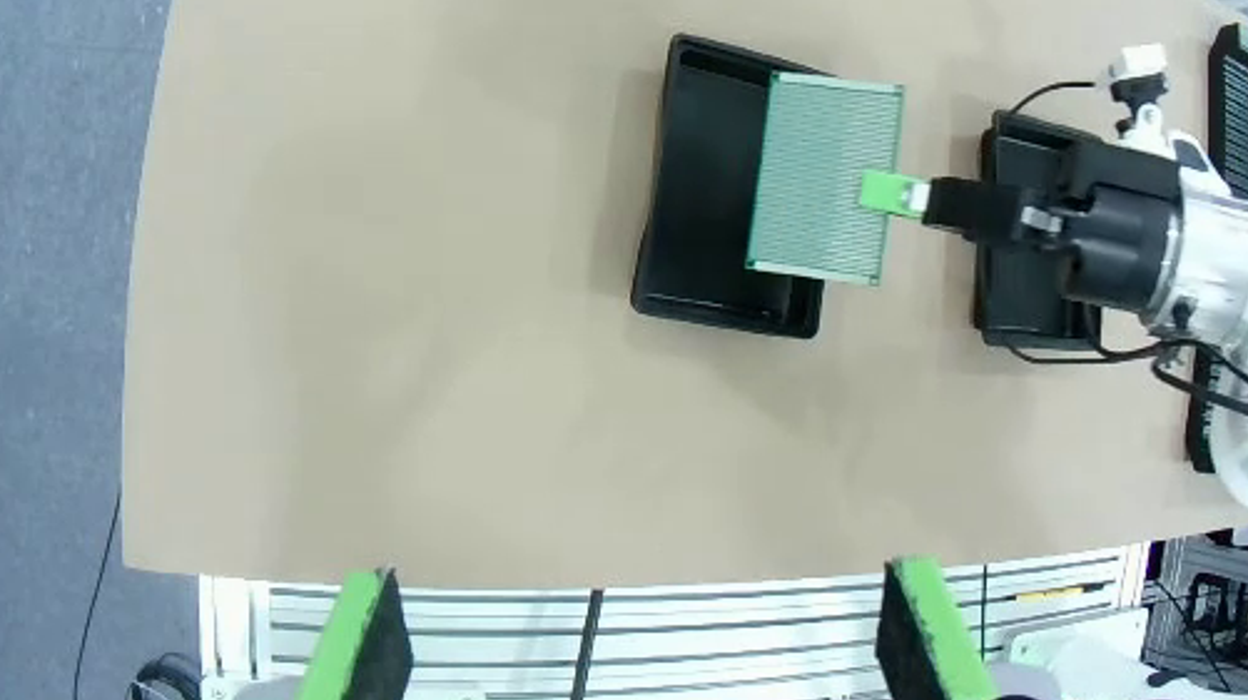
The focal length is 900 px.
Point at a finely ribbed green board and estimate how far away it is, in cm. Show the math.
Pixel: (833, 130)
Edge pixels: (812, 278), (840, 81)
Size in the image = sqrt((840 - 812)**2 + (278 - 81)**2) = 199 px
Actual size ~ 11.9 cm
Depth = focal length * actual size / size in the image = 900 * 11.9 / 199 = 53.8 cm
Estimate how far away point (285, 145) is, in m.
0.52
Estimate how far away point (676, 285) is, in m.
0.61
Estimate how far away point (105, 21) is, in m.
1.22
